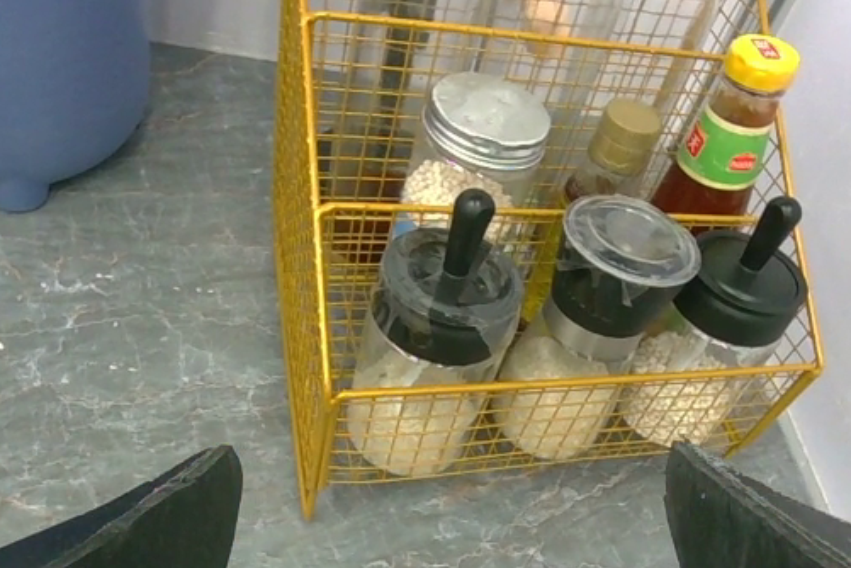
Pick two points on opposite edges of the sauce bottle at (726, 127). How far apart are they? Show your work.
Real size ~ 3.7 cm
Edge pixels: (699, 114), (766, 147)
Size in pixels = sqrt((766 - 699)**2 + (147 - 114)**2) = 75 px
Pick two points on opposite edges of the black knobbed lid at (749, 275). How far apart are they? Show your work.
Real size ~ 7.0 cm
Edge pixels: (724, 340), (779, 198)
Size in pixels = sqrt((779 - 724)**2 + (340 - 198)**2) = 152 px
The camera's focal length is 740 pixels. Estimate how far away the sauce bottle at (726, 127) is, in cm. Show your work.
Distance = focal length * real size / size in pixels = 740 * 3.7 / 75 = 36.5 cm
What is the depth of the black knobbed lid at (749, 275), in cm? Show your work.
Distance = focal length * real size / size in pixels = 740 * 7.0 / 152 = 34.1 cm
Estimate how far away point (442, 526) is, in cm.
40.3
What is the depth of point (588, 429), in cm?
37.8
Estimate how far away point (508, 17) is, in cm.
35.6
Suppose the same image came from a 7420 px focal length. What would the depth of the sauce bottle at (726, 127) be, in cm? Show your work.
Distance = focal length * real size / size in pixels = 7420 * 3.7 / 75 = 366.1 cm
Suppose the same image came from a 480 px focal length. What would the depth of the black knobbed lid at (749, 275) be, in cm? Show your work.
Distance = focal length * real size / size in pixels = 480 * 7.0 / 152 = 22.1 cm
